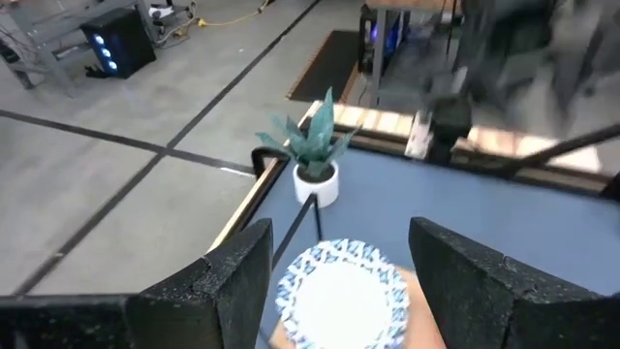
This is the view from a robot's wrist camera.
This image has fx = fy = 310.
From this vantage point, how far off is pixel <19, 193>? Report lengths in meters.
Roughly 2.15 meters from the viewpoint.
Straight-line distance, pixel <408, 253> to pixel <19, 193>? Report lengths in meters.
Close to 2.69 meters.
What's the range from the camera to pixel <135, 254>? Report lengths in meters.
Maybe 1.74 meters.
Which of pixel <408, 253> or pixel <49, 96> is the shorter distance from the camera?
Pixel <408, 253>, I think.
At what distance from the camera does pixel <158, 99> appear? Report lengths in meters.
About 2.95 meters from the camera.
